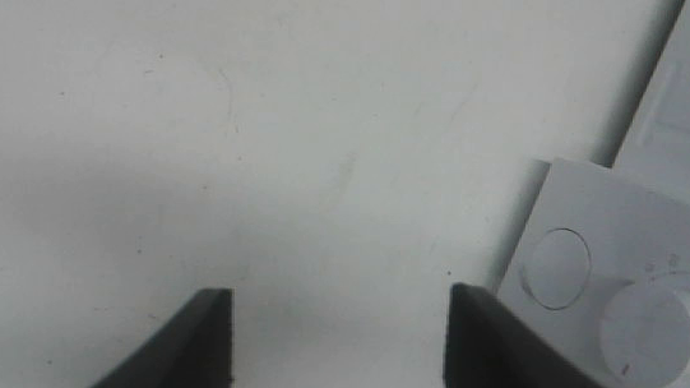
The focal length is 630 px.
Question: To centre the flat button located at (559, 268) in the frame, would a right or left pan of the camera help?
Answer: right

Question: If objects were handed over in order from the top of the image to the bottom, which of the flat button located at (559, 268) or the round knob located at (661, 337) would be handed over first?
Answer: the flat button

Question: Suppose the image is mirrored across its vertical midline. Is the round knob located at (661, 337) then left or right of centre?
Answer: left

